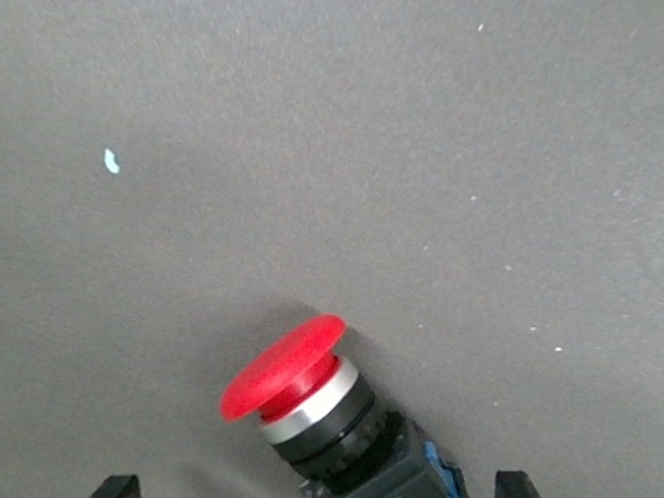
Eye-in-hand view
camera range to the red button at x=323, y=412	146 mm
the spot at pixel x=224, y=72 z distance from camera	174 mm
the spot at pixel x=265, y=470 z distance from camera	178 mm
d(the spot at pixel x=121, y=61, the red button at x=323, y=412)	113 mm
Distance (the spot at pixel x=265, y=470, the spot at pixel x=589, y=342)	101 mm
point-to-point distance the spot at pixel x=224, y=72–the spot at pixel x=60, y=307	84 mm
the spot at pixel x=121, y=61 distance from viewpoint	177 mm
